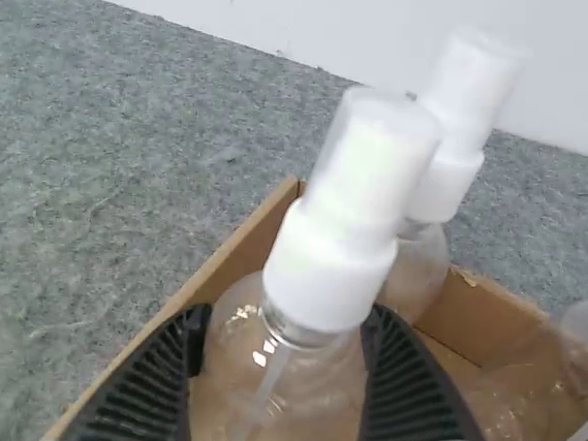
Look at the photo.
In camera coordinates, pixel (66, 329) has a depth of 24.6 centimeters.
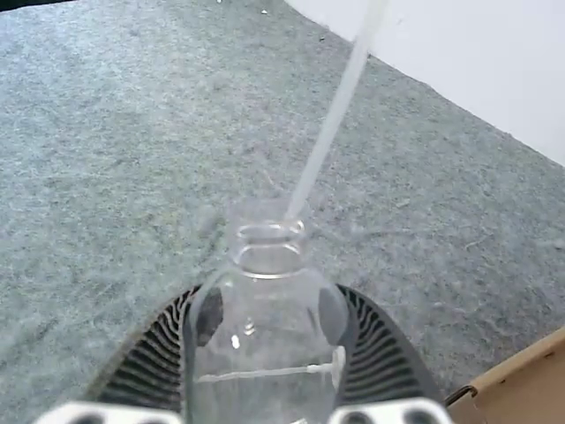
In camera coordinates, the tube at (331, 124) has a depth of 36.1 centimeters.
